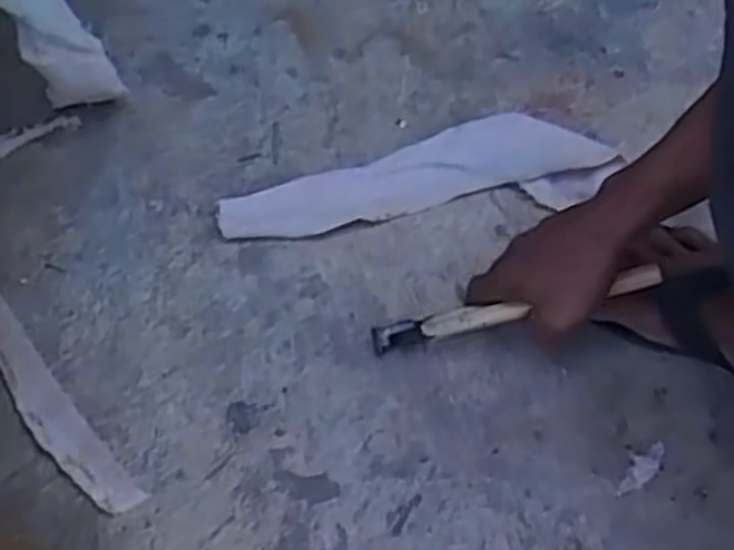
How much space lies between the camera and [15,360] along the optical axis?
711mm

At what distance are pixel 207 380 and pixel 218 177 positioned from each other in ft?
0.65

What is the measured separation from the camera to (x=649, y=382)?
0.68 metres

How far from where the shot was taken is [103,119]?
84.1 cm

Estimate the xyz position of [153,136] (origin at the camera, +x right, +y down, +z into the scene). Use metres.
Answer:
(-0.200, -0.130, 0.824)

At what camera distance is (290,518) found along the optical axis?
64.1 cm

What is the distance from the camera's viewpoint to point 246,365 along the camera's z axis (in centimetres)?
70.6

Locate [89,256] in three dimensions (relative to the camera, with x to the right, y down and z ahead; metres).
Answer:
(-0.238, -0.016, 0.757)

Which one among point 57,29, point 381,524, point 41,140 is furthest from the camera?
point 41,140

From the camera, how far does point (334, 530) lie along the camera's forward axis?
63.6 cm

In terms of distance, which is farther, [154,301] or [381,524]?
[154,301]

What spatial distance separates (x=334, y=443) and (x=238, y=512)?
0.09 metres

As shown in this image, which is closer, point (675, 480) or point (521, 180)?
point (675, 480)

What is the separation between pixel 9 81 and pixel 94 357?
10.77 inches

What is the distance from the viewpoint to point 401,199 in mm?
763

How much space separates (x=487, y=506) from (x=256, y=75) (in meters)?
0.47

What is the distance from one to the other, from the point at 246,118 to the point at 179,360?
0.26m

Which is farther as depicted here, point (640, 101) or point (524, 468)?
point (640, 101)

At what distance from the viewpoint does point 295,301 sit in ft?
2.40

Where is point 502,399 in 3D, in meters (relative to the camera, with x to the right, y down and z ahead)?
(0.104, 0.095, 0.678)

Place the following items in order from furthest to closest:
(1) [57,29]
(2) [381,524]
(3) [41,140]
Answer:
(3) [41,140] > (1) [57,29] > (2) [381,524]

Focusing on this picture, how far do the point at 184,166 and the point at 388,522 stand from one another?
373 mm

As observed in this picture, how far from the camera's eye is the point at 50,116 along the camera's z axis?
2.718 feet
